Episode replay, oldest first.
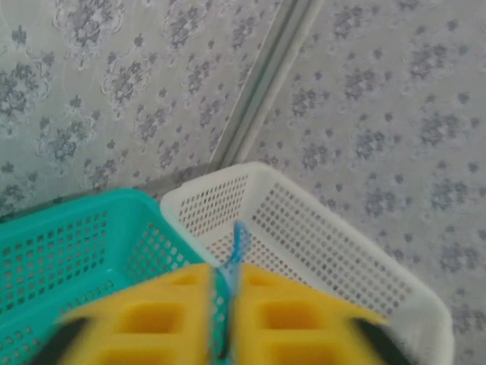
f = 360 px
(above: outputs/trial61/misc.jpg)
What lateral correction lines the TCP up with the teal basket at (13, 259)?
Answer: Left by 7.7 inches.
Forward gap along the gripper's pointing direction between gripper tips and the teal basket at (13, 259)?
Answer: ~7.3 inches.
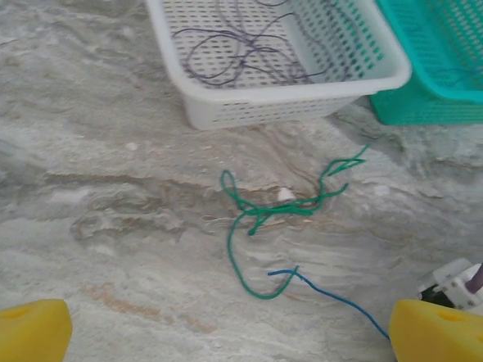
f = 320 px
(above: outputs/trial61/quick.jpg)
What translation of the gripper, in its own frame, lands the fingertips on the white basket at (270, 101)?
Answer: Right by 1.4 inches, up by 1.0 inches and forward by 8.7 inches.
